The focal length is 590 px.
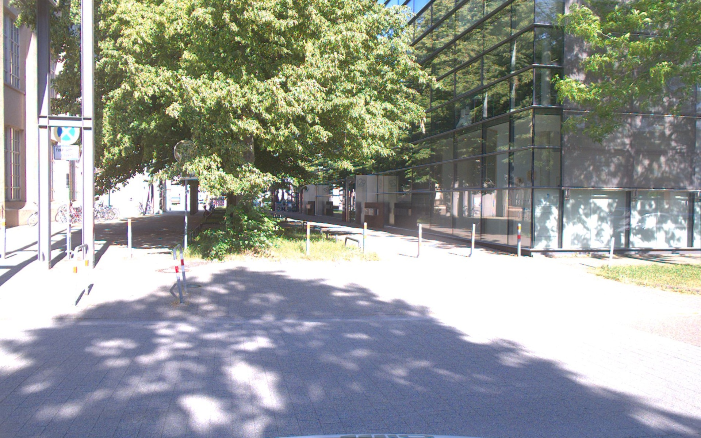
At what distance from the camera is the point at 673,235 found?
58.2 ft

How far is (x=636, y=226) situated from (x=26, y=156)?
2909 cm

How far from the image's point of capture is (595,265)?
14567mm

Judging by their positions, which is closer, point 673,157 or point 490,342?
point 490,342

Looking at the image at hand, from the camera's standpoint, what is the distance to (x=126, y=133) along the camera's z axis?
1499 centimetres

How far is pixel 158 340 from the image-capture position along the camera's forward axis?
6.98m

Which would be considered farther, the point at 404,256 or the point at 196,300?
the point at 404,256

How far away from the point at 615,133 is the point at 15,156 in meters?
28.0

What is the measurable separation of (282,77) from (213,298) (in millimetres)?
4366

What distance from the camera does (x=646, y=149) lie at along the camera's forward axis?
1716cm

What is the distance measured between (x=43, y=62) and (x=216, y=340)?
8.15 metres

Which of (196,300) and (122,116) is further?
(122,116)

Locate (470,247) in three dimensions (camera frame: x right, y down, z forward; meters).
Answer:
(3.69, 0.98, 19.05)

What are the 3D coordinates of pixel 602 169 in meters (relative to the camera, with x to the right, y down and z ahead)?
(7.03, -1.25, 16.83)

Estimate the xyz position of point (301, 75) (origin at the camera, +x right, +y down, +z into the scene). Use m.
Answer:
(-1.13, -2.76, 12.19)

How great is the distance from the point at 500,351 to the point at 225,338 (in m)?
3.24

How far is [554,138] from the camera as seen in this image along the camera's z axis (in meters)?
20.4

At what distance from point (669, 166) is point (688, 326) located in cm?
1008

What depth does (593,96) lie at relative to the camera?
13580mm

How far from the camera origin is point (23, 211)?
2929 centimetres

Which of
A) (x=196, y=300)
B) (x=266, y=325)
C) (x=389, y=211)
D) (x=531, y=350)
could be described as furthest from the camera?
(x=389, y=211)

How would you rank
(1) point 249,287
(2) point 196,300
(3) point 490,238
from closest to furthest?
(2) point 196,300
(1) point 249,287
(3) point 490,238

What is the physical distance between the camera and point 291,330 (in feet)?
25.4
